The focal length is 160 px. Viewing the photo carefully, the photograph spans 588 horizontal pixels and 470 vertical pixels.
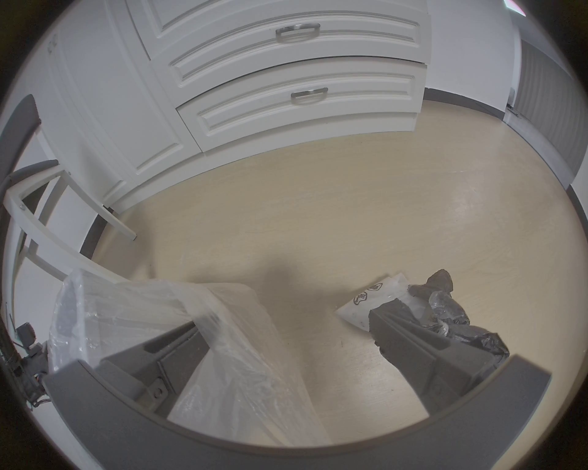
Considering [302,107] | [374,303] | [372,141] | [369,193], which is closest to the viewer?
[374,303]

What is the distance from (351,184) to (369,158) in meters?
0.131

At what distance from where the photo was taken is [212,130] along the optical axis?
1.398 ft

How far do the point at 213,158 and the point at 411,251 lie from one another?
669 millimetres

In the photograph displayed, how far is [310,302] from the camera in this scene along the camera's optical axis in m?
0.247

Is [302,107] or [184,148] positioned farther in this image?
[184,148]

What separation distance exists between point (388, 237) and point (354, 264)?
88 mm

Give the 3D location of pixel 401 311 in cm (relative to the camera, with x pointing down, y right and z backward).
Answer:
(5.0, 7.2, -8.8)

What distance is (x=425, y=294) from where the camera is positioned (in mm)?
129

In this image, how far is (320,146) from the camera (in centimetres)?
48.2

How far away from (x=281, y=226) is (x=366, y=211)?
0.607ft

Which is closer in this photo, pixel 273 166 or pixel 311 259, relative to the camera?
pixel 311 259

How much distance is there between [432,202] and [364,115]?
1.176 ft

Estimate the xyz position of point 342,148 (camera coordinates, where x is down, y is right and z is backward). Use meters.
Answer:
(-0.279, 0.154, -0.456)

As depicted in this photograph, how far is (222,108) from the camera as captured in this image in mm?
372

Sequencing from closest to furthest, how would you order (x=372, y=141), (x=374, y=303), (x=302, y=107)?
(x=374, y=303), (x=302, y=107), (x=372, y=141)

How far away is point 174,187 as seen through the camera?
22.79 inches

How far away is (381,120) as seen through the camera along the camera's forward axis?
43.3cm

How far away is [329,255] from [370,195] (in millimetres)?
175

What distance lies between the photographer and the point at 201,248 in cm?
35.7

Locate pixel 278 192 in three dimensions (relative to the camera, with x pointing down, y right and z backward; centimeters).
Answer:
(-11.1, -4.1, -40.1)

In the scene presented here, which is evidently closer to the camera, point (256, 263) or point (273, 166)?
point (256, 263)

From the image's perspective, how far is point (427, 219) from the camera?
0.894 ft
